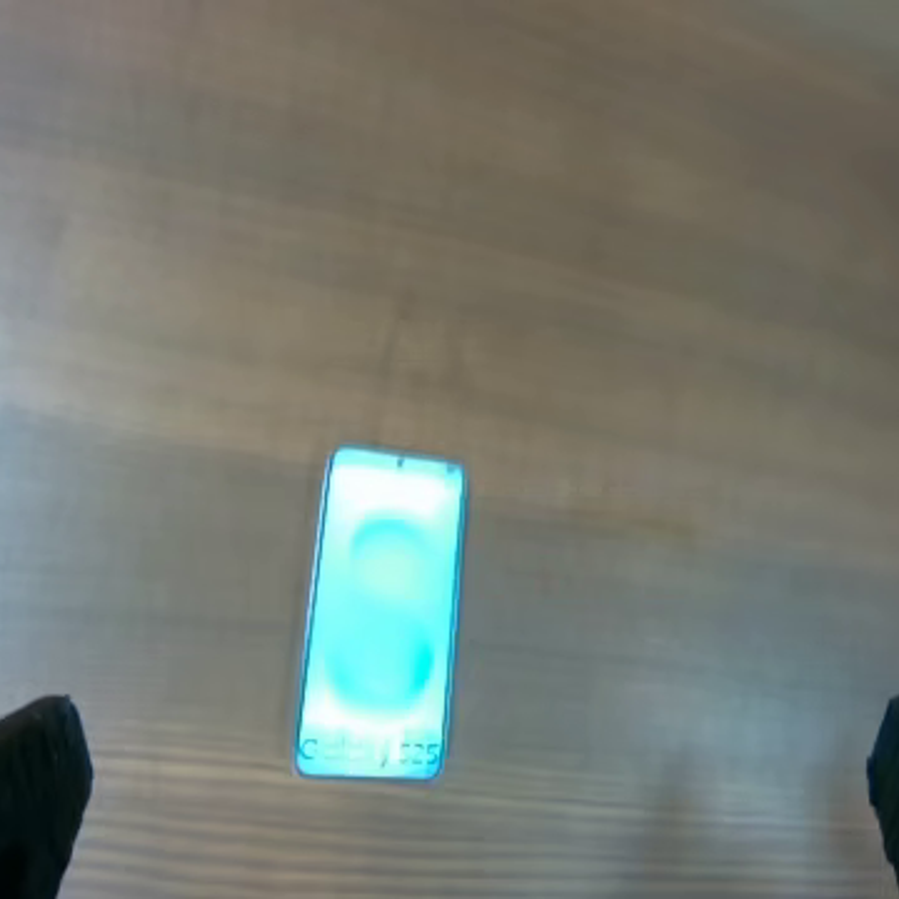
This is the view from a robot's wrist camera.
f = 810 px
Q1. By how much, and which way, is the phone off to the side of the gripper? Round it.
A1. Left by 5 centimeters.

Q2. How far should the end effector advance along its axis to be level with the phone? Round it.
A2. 26 centimeters.

